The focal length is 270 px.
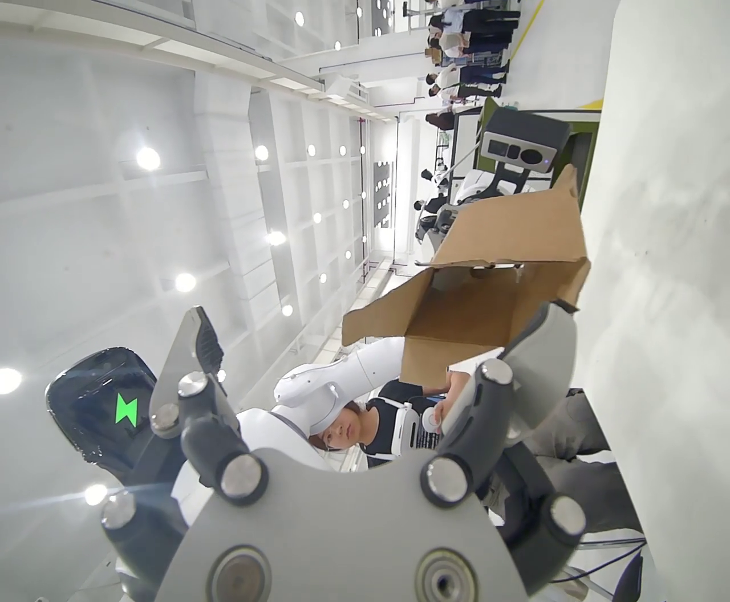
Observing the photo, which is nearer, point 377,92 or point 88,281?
point 88,281

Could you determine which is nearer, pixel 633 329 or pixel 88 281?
pixel 633 329

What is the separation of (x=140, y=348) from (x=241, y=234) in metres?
2.278

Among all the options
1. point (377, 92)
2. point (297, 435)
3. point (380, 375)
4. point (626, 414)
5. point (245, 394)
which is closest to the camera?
point (626, 414)

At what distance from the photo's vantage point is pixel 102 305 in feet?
11.338

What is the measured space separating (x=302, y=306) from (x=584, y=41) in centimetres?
561.2

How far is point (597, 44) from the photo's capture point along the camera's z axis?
1.373 m

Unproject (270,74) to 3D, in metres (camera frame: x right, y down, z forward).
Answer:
(-1.345, -3.544, 4.380)

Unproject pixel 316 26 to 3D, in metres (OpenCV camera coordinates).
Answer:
(-0.657, -5.120, 5.038)

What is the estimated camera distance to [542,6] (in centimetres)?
223.2

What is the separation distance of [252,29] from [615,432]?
606.8cm

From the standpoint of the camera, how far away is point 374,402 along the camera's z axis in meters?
0.931

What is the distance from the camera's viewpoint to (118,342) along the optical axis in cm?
362.7

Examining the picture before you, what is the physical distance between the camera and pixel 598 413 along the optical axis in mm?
363

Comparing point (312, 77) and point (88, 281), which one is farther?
point (312, 77)

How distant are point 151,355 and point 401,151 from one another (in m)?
6.461

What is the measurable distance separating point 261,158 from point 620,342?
5663mm

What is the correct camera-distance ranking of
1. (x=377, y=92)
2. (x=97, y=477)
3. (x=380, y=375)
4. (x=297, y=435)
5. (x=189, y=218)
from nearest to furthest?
1. (x=297, y=435)
2. (x=380, y=375)
3. (x=97, y=477)
4. (x=189, y=218)
5. (x=377, y=92)

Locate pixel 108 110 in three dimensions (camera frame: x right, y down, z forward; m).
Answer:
(-3.082, -2.256, 3.239)

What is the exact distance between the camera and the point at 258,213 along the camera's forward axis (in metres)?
4.889

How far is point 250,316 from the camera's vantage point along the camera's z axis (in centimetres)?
494.3

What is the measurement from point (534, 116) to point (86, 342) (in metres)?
4.789

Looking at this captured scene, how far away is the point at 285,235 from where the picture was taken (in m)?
5.341
